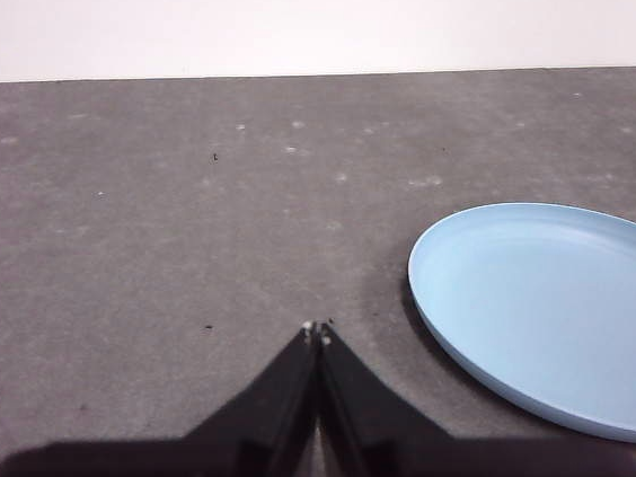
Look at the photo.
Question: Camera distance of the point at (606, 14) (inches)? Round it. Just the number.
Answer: 31

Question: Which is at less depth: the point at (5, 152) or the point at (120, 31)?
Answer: point at (5, 152)

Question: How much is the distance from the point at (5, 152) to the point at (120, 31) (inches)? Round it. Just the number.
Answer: 11

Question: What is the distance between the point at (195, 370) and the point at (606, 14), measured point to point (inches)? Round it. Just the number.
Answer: 33

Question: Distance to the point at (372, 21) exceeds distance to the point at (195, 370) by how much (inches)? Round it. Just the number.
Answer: 18

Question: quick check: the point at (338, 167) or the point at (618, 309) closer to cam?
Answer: point at (618, 309)

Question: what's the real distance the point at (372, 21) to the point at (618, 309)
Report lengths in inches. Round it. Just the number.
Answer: 22

